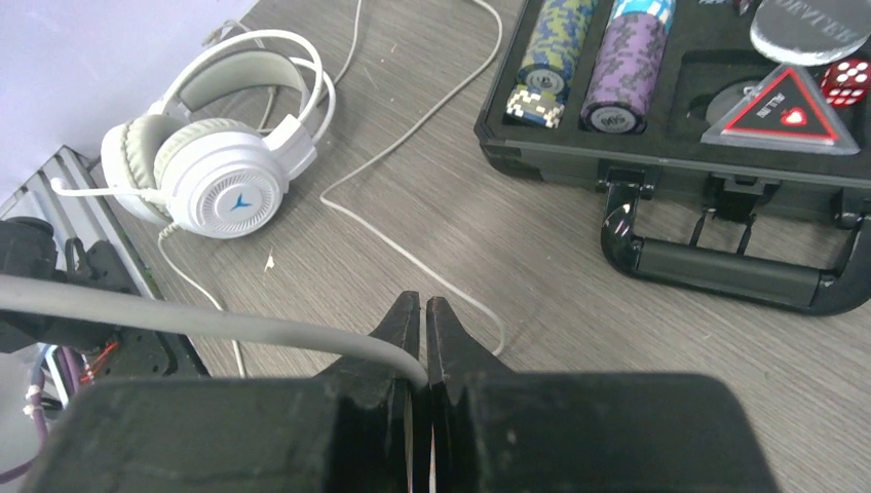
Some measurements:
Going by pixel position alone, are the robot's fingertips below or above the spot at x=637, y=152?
Below

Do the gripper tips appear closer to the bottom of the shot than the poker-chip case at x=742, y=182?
Yes

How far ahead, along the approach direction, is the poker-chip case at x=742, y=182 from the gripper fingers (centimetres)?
~10.4 cm

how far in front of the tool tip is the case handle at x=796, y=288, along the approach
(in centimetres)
~5.6 cm

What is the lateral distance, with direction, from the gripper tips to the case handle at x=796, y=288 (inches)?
8.0 in right

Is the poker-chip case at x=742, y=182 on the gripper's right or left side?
Right

